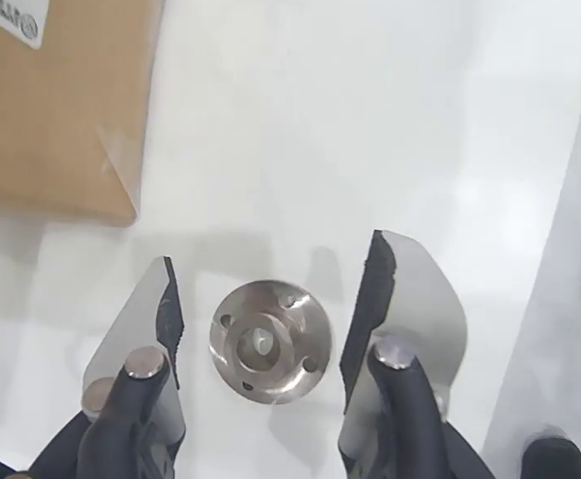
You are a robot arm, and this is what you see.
The distance from the camera to the metal disc near (269, 341) comes out to 17 centimeters.
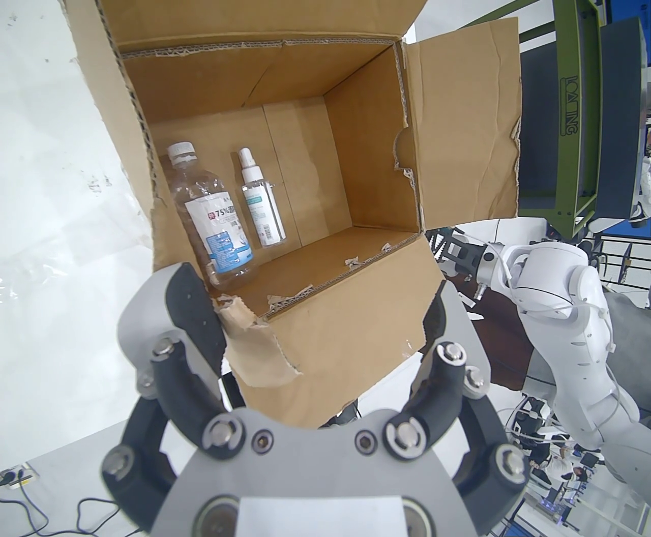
The distance from the camera to the white cap near (181, 151) comes out to 27 centimeters.
